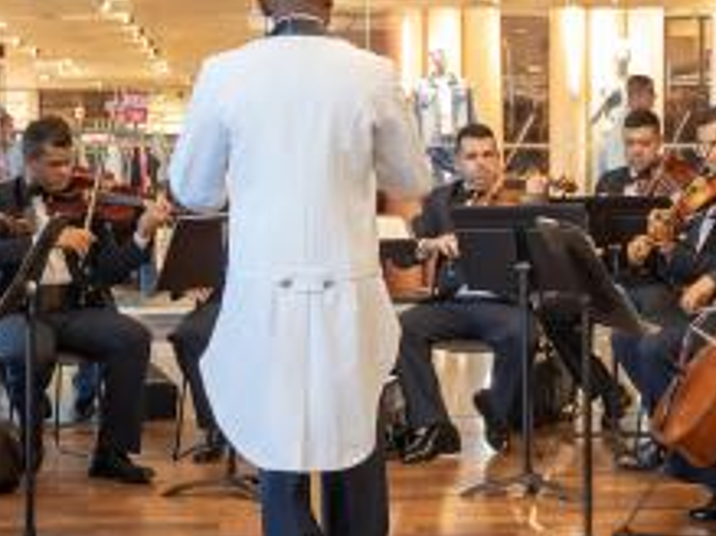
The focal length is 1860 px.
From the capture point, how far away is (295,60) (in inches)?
156

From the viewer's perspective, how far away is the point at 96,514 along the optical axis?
19.7 ft

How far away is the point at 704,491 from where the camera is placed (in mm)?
6035

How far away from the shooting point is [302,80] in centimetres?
394

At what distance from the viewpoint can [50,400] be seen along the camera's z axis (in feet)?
26.4

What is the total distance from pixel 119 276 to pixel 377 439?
2857mm

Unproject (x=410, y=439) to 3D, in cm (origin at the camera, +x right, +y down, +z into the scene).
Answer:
(20, 65, 703)

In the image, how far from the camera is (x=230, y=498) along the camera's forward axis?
6239 mm

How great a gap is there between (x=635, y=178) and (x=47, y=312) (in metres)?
2.38

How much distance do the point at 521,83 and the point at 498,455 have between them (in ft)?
14.9

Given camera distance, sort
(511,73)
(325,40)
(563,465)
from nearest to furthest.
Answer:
(325,40) → (563,465) → (511,73)

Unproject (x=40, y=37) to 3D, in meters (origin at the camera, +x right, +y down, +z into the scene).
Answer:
(-2.34, -1.71, 14.17)

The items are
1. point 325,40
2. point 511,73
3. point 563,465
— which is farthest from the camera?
point 511,73

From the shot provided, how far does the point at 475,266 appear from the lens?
5497mm

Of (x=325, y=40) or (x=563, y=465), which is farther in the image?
(x=563, y=465)

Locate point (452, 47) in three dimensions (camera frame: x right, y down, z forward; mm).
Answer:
(566, -1313, 11090)

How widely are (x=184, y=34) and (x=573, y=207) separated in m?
8.89

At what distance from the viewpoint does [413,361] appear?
689cm

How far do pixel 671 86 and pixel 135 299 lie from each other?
3.41 m

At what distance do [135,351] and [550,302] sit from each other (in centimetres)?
150

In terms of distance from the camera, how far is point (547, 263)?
15.2 ft

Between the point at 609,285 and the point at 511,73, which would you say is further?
the point at 511,73
